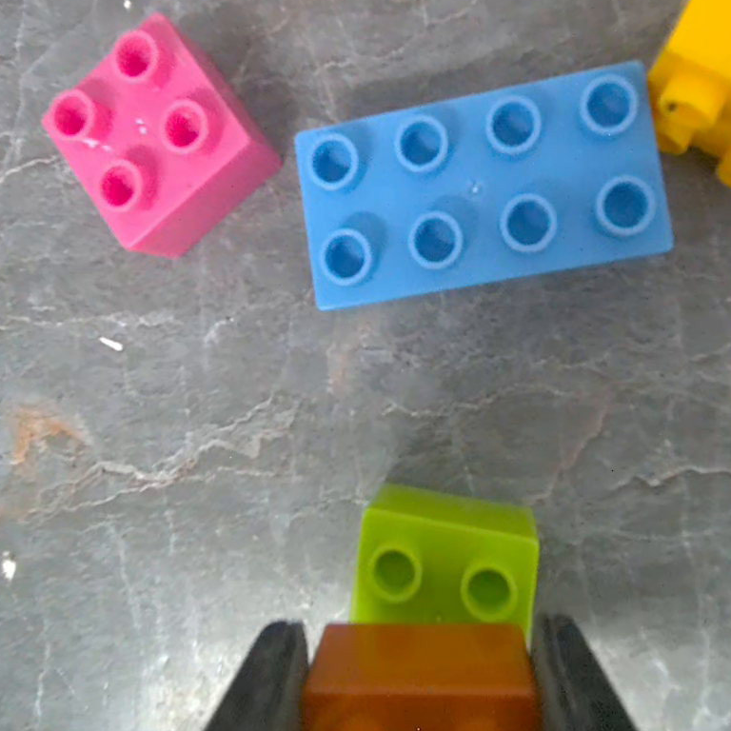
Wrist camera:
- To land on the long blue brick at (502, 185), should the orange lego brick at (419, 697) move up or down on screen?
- Up.
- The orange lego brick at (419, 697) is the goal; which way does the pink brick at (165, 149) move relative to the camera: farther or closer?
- Closer.
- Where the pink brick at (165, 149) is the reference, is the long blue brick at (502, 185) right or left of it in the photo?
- Right.
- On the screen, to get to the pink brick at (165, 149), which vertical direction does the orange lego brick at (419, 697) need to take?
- Up.
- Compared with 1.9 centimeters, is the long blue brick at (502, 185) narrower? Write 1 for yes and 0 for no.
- 0
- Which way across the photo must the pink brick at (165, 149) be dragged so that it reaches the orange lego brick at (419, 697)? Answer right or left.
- Right.
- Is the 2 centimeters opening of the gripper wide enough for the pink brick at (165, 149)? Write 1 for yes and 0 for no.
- 0
